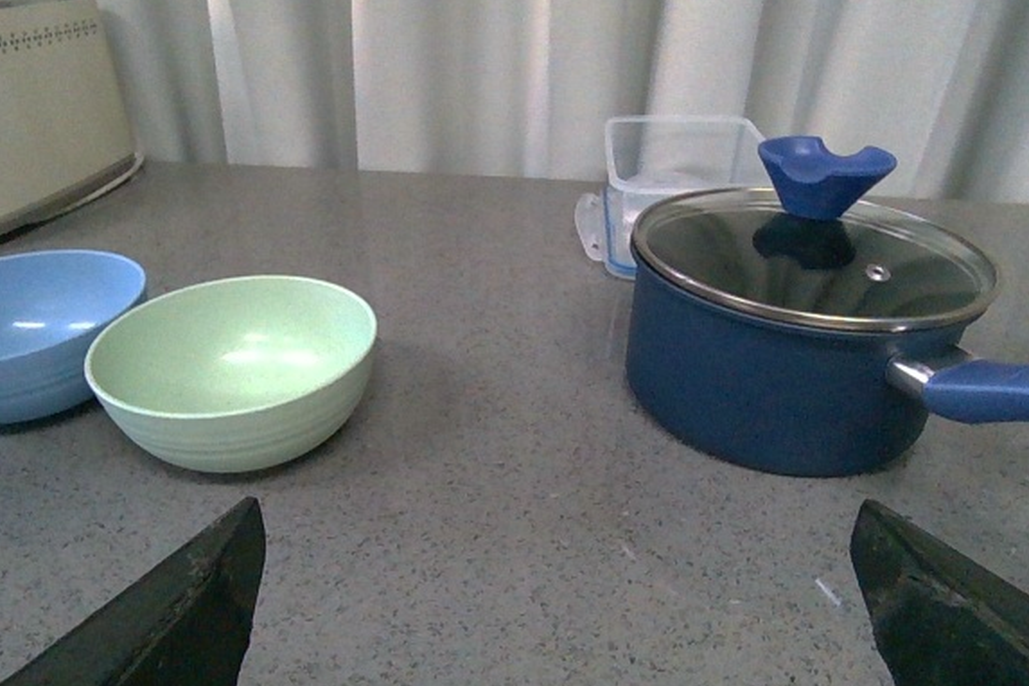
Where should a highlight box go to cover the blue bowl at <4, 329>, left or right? left
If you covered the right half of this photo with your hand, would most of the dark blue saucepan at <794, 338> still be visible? no
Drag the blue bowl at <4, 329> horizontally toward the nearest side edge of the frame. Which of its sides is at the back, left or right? right
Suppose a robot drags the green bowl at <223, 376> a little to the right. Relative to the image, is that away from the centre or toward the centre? toward the centre
